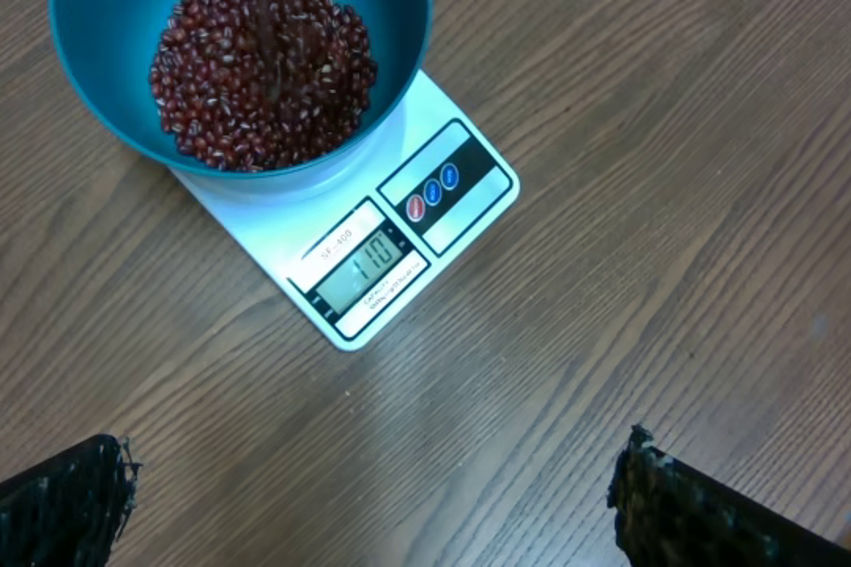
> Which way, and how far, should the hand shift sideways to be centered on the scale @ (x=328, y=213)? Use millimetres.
Probably 28 mm to the left.
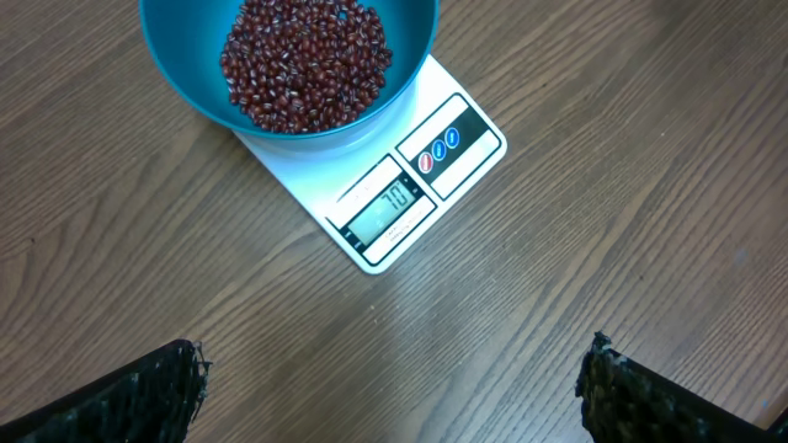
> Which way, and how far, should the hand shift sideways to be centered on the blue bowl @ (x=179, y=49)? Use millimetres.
Probably 130 mm to the left.
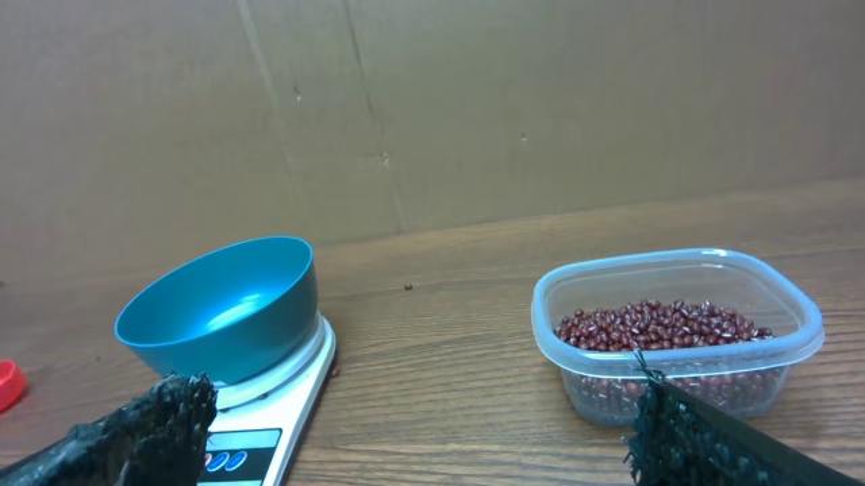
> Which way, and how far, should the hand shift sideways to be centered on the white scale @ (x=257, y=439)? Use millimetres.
Probably 127 mm to the left.
